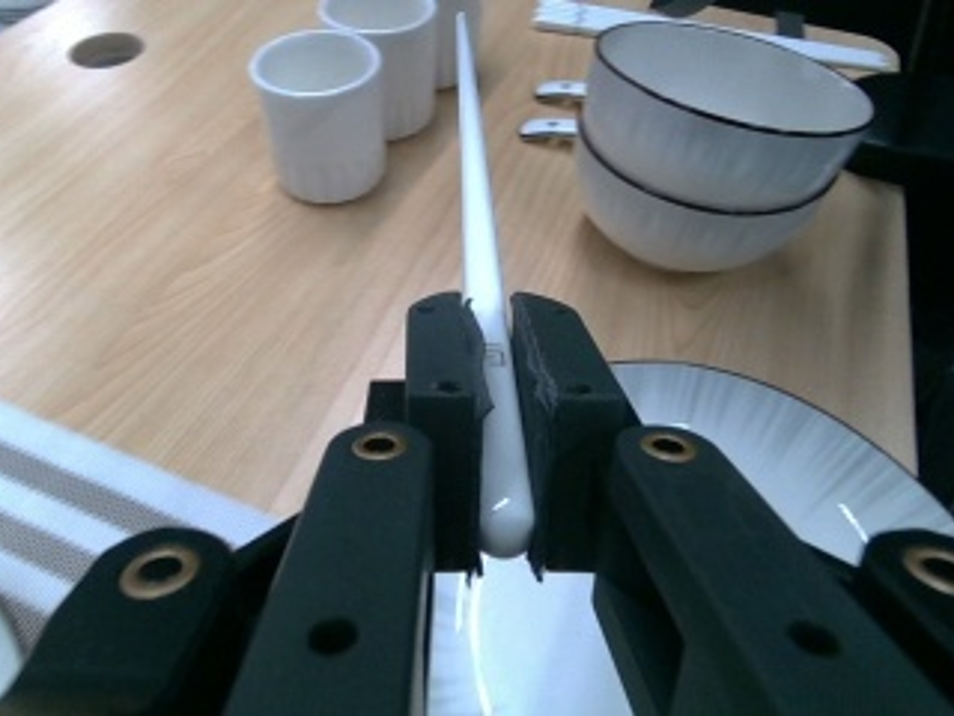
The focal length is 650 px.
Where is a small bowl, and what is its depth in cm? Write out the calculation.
Location: (731, 123)
Opposite edges: (589, 85), (852, 151)
Size in the image = √((852 - 589)² + (151 - 85)²) = 271 px
Actual size ≈ 10.2 cm
Distance = focal length · actual size / size in the image = 650 · 10.2 / 271 = 24.5 cm
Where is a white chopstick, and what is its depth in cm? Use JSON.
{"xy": [508, 514], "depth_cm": 8.5}
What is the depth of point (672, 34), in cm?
30.8
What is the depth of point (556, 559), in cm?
8.7
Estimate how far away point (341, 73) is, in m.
0.337
